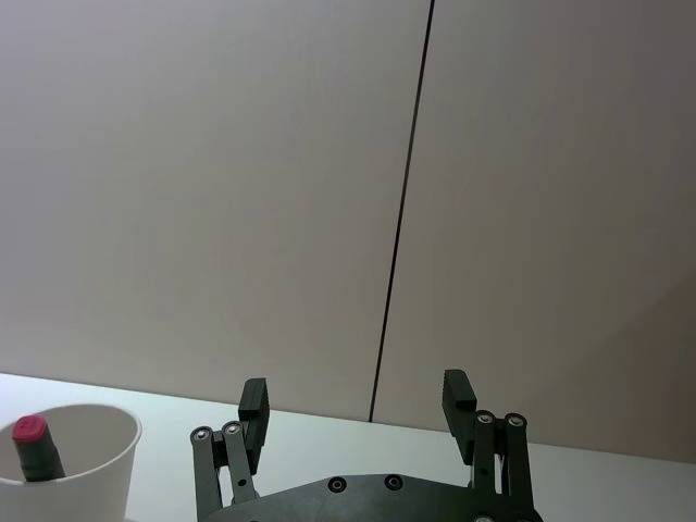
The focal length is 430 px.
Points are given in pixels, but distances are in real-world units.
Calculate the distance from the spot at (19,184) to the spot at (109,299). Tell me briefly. 16.9 cm or so.
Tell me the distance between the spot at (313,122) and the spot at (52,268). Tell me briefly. Roughly 36.8 cm in a straight line.
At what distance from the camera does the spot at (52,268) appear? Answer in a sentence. I'd estimate 52.4 cm.
